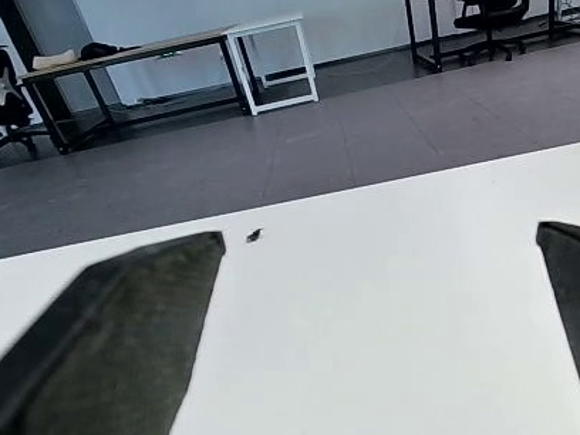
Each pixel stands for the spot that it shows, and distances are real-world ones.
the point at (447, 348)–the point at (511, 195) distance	19 cm
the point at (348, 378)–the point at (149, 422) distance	20 cm
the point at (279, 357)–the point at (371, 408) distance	8 cm
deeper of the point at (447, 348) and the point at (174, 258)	the point at (447, 348)
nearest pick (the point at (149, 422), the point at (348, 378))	the point at (149, 422)
